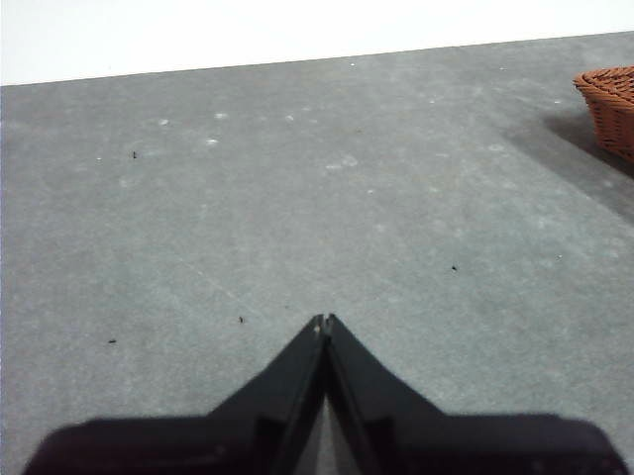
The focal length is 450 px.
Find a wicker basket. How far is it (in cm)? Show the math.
Position in the image: (606, 89)
Edge pixels: (603, 69), (603, 147)
Span in pixels = 147 - 69 = 78 px
Real span ~ 7.9 cm
Distance = focal length * real span / span in pixels = 450 * 7.9 / 78 = 45.6 cm
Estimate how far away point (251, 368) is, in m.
0.244
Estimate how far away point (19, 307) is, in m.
0.283
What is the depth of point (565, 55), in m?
0.726
